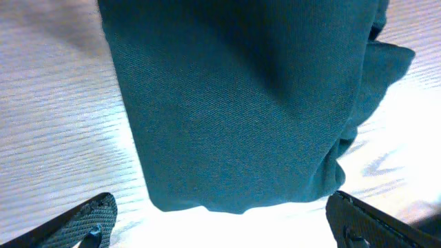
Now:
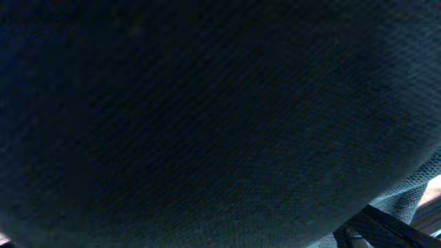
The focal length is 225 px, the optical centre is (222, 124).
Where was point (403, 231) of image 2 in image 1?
on the gripper
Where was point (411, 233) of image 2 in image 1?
on the gripper
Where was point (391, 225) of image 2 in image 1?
on the gripper
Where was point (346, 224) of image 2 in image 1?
on the gripper
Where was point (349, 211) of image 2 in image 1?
on the gripper
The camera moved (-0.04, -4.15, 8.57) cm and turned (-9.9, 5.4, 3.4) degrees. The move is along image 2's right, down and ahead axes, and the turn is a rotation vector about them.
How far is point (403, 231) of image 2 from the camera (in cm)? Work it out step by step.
Match in image 1: it moves with the camera, so can't triangulate
Estimated depth: about 6.0 cm
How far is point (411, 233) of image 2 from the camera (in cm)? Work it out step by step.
Match in image 1: it moves with the camera, so can't triangulate
Estimated depth: about 5.9 cm
